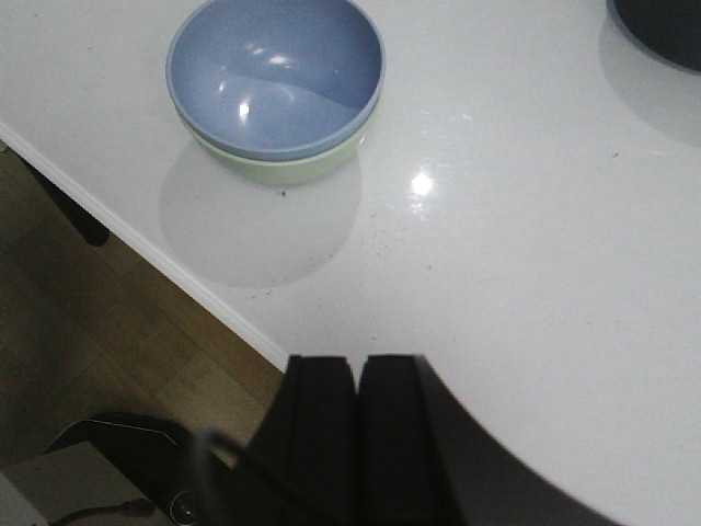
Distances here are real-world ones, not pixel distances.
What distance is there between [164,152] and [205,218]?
0.211 feet

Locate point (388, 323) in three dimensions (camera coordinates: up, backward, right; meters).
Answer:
(-0.046, -0.341, 0.026)

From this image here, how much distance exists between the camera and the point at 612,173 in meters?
0.393

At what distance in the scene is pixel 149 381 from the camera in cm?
115.7

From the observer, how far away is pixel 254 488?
76 millimetres

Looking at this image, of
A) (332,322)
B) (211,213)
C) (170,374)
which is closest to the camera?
(332,322)

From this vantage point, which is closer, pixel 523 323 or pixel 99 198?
pixel 523 323

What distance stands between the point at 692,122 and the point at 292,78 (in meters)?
0.305

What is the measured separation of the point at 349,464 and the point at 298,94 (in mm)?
344

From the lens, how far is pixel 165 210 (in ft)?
1.221

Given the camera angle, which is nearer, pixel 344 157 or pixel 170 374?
pixel 344 157

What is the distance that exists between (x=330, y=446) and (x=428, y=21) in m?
0.440

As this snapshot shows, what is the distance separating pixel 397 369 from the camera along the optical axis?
10.8cm

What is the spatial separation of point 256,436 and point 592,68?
44.5 cm

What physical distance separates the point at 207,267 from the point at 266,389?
0.841m

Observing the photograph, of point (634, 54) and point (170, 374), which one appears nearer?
point (634, 54)

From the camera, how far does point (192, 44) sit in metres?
0.350

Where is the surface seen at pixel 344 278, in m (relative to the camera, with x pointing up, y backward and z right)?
(-0.019, -0.353, -0.002)

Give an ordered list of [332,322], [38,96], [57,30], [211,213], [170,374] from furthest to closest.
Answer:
[170,374], [57,30], [38,96], [211,213], [332,322]

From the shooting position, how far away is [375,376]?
107 mm

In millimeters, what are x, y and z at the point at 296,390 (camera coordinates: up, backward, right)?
(-26, -99, -9)

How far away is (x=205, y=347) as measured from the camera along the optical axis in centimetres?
118.1

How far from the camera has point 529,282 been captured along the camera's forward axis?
35.5cm
